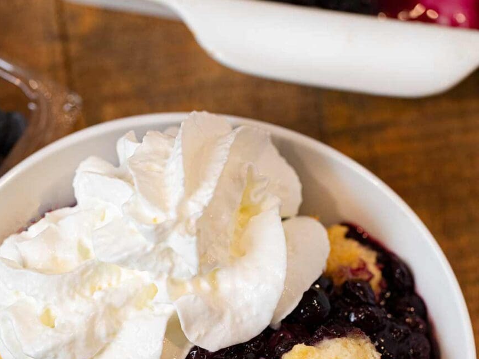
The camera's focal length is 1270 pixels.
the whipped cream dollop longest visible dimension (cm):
9.4
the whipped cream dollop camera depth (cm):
34.2
